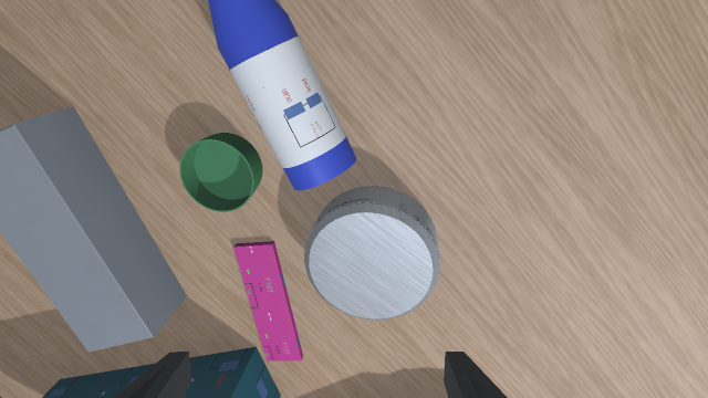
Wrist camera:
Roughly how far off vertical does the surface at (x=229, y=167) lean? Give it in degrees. 90 degrees
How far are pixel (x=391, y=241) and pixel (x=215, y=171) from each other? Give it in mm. 127 mm
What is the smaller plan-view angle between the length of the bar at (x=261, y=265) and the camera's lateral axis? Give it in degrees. 81 degrees
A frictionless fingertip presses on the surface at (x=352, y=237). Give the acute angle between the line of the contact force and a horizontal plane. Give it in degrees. 90 degrees
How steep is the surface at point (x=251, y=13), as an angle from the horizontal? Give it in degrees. 35 degrees
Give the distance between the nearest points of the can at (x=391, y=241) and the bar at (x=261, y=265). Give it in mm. 30 mm
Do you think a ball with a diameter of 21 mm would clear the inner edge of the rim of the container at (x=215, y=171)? Yes
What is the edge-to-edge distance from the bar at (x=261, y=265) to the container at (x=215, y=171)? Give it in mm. 35 mm
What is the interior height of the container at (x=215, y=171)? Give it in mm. 16 mm
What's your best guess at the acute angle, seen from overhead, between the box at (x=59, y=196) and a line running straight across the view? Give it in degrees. 69 degrees
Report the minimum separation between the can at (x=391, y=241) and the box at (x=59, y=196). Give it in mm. 118 mm
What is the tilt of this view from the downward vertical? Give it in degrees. 25 degrees
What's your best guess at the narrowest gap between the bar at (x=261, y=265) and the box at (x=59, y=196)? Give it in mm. 53 mm
